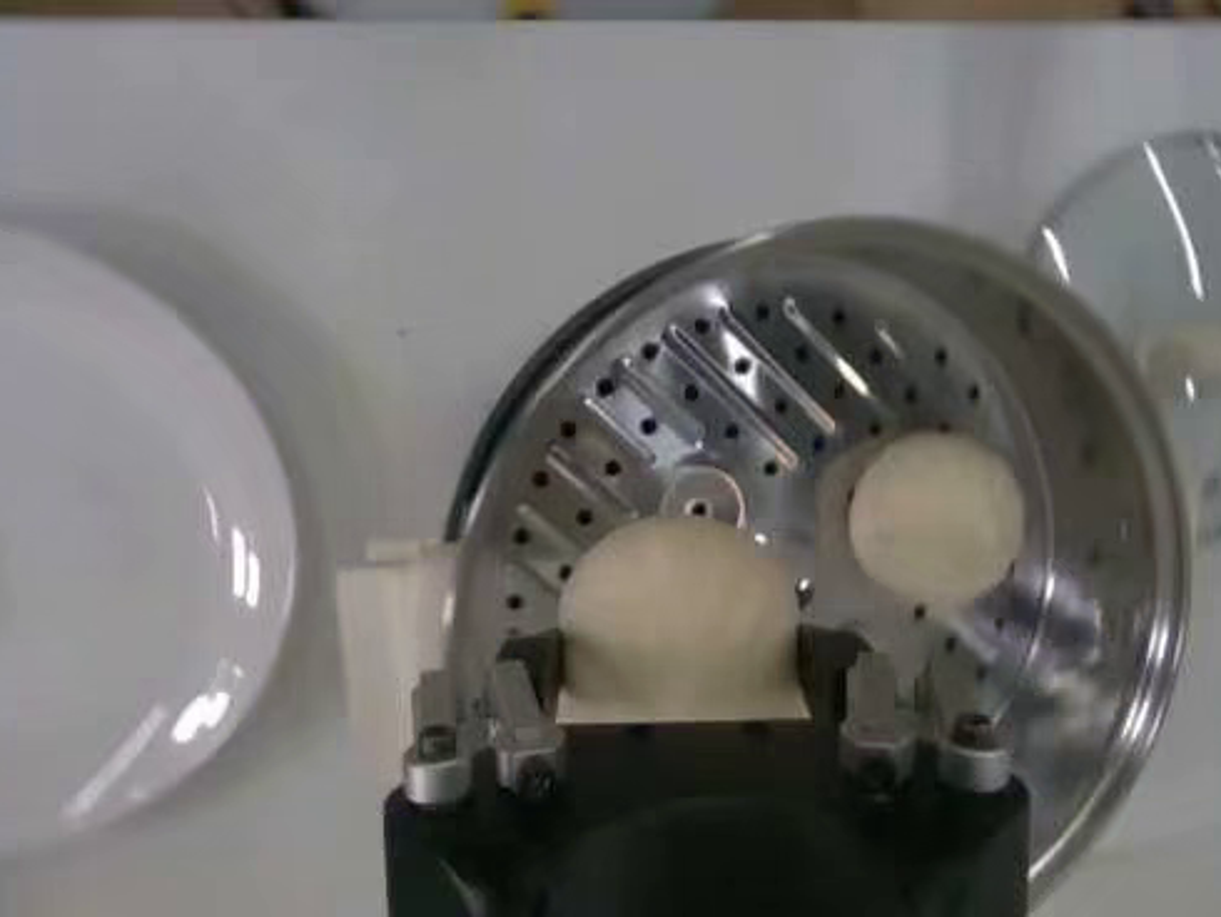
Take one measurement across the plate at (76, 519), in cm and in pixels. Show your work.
Physical size: about 30.4 cm
Edge pixels: (77, 255), (77, 833)
Apparent size = 833 - 255 = 578 px
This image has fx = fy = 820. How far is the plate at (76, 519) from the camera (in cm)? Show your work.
Distance from the camera = focal length * physical size / apparent size = 820 * 30.4 / 578 = 43.1 cm
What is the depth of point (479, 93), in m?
0.441
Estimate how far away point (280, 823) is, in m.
0.485
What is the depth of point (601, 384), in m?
0.337
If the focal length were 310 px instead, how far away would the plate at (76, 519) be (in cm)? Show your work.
Distance from the camera = focal length * physical size / apparent size = 310 * 30.4 / 578 = 16.3 cm
